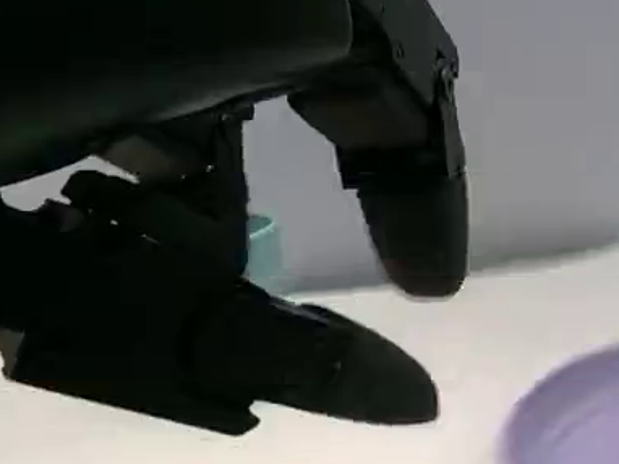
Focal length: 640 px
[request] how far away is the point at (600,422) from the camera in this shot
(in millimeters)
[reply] 275 mm from the camera.
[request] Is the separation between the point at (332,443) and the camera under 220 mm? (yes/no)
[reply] No
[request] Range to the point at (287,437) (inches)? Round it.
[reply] The point at (287,437) sits about 12 in away.
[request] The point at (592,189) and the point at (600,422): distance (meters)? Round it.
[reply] 0.25 m or so.
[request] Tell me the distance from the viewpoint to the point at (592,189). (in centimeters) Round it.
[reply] That's 47 cm.
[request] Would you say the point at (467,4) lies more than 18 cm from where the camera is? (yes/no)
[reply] Yes
